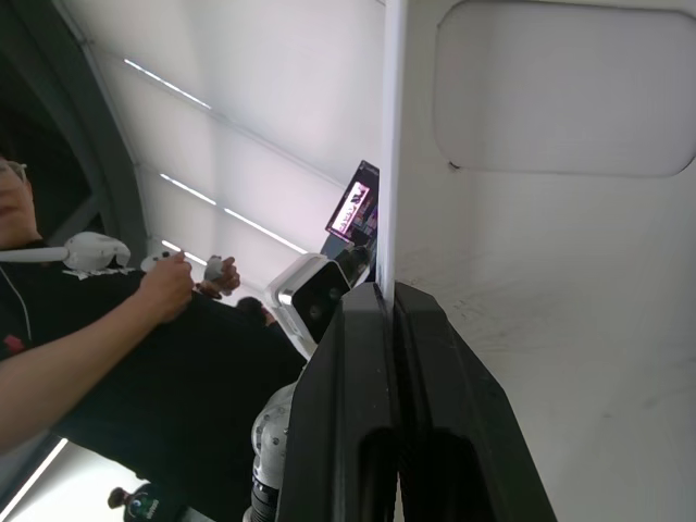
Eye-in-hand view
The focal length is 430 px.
If I'm looking through this camera, how far away is the point at x=526, y=147? Report lengths in centimeters.
Answer: I'd estimate 12.0 centimeters.
Given the point at x=85, y=367 and the point at x=560, y=271, return the one farther from the camera.
Answer: Looks like the point at x=85, y=367.
Looking at this photo, is the point at x=593, y=152 or the point at x=382, y=384 farther from where the picture was taken?
Answer: The point at x=593, y=152 is farther.
how far away is the point at x=419, y=308 from the camera in this shot
Report lengths in centimeters.
Answer: Roughly 8.0 centimeters from the viewpoint.
What's the depth of the point at x=266, y=417 in this frame? Report lengths in centimeters.
Answer: 35.6 centimeters or so.
